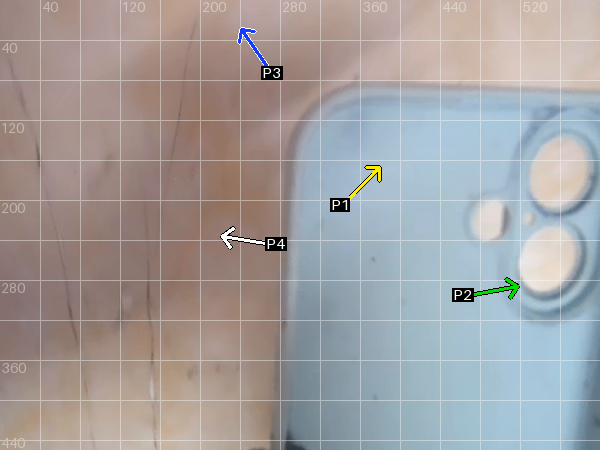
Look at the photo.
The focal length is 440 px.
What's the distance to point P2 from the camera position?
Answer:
Around 9.8 cm
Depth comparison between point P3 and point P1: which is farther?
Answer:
Point P3
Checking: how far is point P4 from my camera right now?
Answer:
Around 16.3 cm
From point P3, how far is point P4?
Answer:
Around 7.1 cm
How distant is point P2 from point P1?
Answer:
Around 3.9 cm
